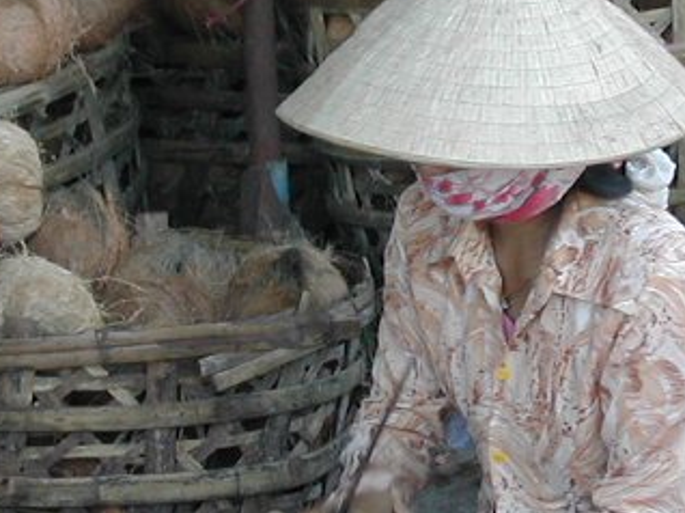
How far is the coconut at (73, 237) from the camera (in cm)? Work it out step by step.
Endpoints: (44, 207), (127, 250)
True size ≈ 15.0 cm
Apparent size = √((127 − 44)² + (250 − 207)²) = 93 px
Focal length ≈ 2170 px
Distance from the camera = focal length × true size ÷ apparent size = 2170 × 15.0 ÷ 93 = 350.0 cm
